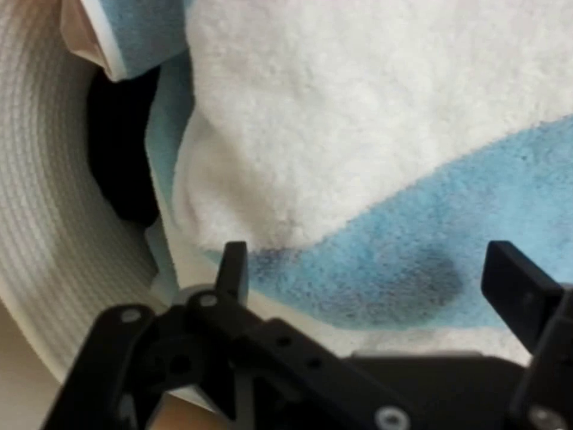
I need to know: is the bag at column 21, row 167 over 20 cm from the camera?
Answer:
yes
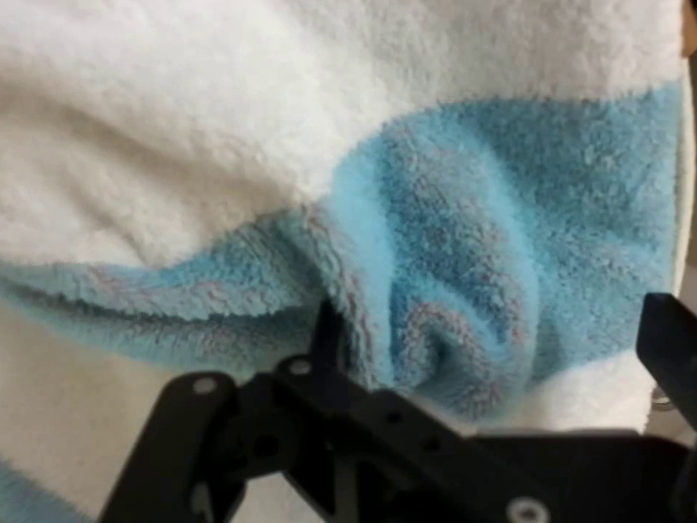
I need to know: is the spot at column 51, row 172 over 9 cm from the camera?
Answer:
yes
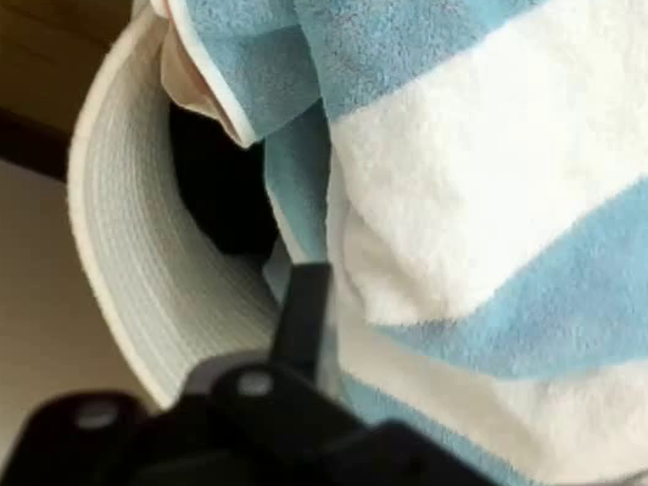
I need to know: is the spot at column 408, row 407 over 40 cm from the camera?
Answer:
yes
